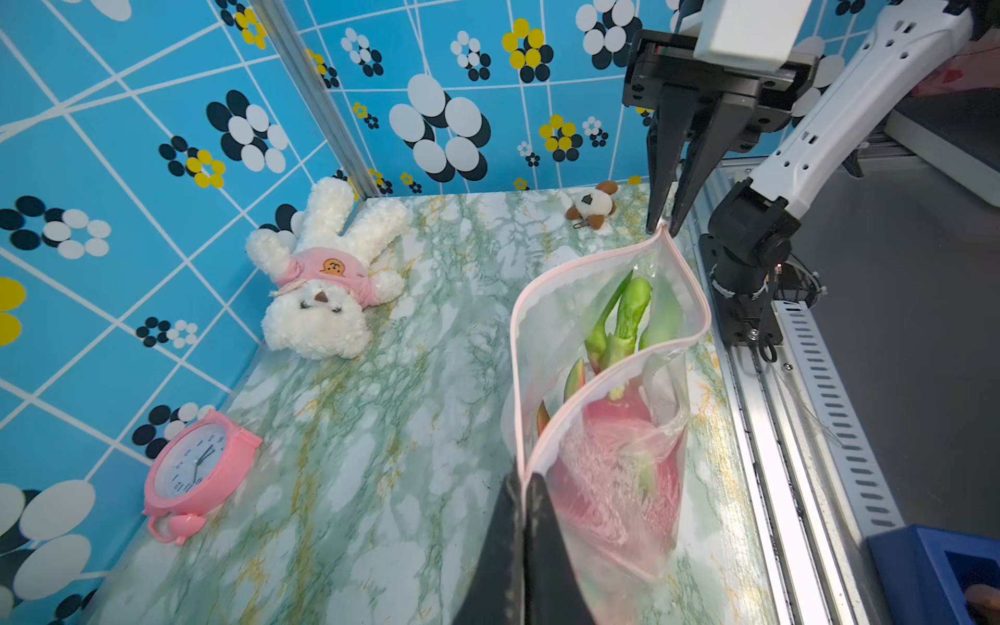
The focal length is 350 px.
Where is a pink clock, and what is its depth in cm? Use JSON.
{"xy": [199, 470], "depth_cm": 44.4}
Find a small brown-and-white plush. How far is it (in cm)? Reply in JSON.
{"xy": [591, 207], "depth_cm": 64.7}
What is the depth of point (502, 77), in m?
0.670
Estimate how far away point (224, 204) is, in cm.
56.2
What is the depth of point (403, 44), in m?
0.648
